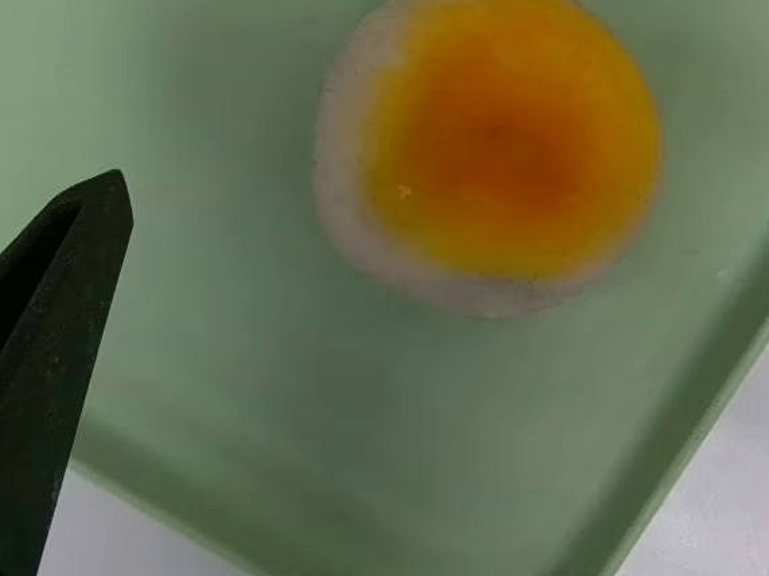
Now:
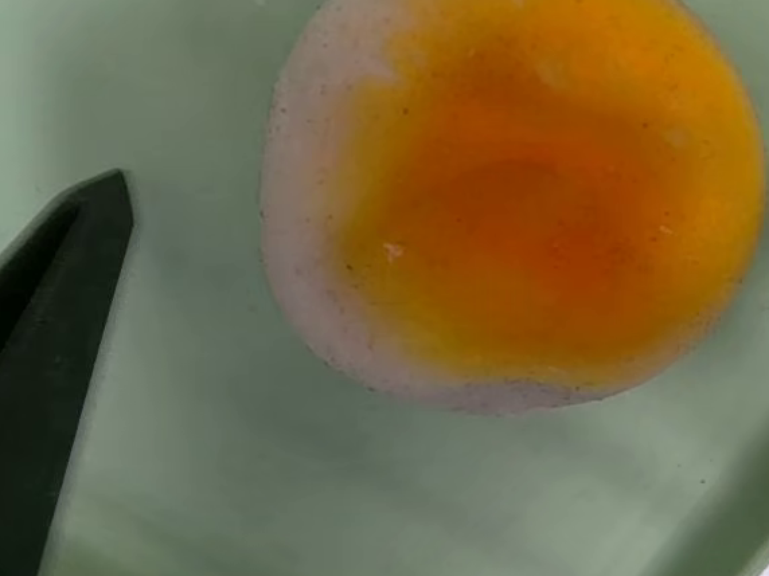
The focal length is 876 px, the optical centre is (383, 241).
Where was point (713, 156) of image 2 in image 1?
[619, 114]
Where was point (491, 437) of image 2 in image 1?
[482, 361]
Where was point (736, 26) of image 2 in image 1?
[646, 43]
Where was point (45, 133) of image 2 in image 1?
[149, 132]
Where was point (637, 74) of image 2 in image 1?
[565, 58]
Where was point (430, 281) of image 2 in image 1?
[429, 203]
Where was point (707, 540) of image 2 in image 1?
[654, 443]
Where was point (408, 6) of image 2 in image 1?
[411, 17]
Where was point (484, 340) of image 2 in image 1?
[468, 245]
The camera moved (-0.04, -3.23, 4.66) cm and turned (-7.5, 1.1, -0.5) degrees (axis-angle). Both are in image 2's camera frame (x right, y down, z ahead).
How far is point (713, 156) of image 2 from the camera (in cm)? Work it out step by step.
In image 1: (619, 114)
Lens distortion: small
Corrected for the turn = (619, 114) rotated by (7.5, -1.1, 0.5) degrees = (609, -3)
Parallax in y = -3 − 156 = -159 px
Pixels from centre = -3 − 241 = -244 px
Depth = (focal length × move down − pixels from centre × move ahead) / parallax = (876 × (-3.23) − (-244) × 4.66) / (-159) = (-2829.48 − (-1137.04)) / (-159) = -1692.44 / (-159) = 10.6 cm
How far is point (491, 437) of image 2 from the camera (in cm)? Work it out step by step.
In image 1: (482, 361)
Lens distortion: small
Corrected for the turn = (482, 361) rotated by (7.5, -1.1, 0.5) degrees = (464, 246)
Parallax in y = 246 − 437 = -191 px
Pixels from centre = 246 − 241 = 5 px
Depth = (focal length × move down − pixels from centre × move ahead) / parallax = (876 × (-3.23) − 5 × 4.66) / (-191) = (-2829.48 − 23.3) / (-191) = -2852.78 / (-191) = 14.9 cm
